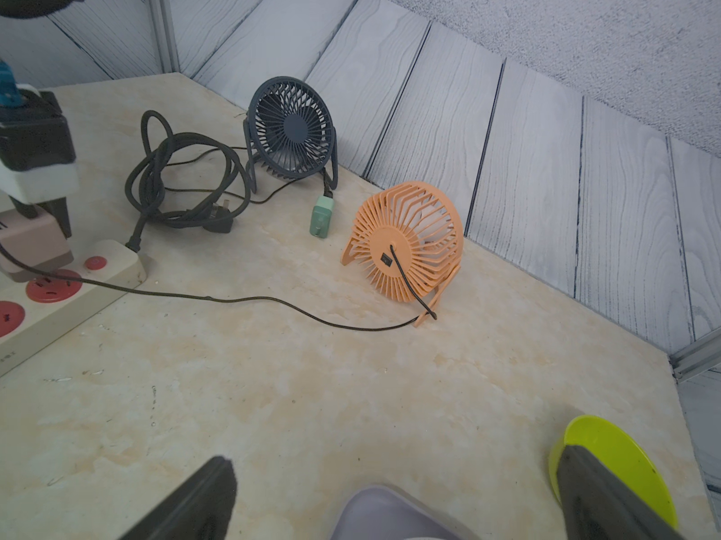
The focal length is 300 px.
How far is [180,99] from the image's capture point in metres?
0.61

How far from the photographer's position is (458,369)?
0.36m

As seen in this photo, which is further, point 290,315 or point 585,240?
point 585,240

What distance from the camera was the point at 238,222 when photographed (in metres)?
0.43

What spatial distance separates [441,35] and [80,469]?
0.61 m

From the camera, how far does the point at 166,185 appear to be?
0.45 metres

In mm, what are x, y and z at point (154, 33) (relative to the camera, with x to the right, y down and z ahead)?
(-396, -427, 641)

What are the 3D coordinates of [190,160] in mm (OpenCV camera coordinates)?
(-261, -156, 497)

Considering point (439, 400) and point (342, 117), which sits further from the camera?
point (342, 117)

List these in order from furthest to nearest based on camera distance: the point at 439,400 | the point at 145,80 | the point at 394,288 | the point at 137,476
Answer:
the point at 145,80
the point at 394,288
the point at 439,400
the point at 137,476

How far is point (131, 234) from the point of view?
1.241 ft

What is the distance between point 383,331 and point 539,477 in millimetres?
218

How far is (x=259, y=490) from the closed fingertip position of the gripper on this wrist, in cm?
20.5

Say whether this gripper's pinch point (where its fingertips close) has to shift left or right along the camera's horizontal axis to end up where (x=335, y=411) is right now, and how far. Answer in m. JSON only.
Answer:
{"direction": "left", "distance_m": 0.034}

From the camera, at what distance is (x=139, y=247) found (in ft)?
1.15

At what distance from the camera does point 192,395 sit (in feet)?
0.90

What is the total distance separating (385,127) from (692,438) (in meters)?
0.67

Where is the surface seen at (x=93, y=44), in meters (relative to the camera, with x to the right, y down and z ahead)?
(-0.461, -0.365, 0.581)

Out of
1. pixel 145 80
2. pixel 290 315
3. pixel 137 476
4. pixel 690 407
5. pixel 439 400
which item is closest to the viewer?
pixel 137 476

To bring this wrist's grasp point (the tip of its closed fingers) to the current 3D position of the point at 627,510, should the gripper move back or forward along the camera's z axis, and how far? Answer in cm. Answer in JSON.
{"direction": "back", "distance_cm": 3.1}

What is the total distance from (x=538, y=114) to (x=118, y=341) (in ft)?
1.90

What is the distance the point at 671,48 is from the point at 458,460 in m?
0.50

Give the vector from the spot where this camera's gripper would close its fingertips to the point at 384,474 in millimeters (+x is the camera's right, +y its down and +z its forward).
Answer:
(12, 117, 175)

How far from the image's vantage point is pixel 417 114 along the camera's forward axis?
1.711 feet

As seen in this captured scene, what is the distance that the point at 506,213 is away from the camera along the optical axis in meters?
0.53

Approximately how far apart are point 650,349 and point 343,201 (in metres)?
0.56
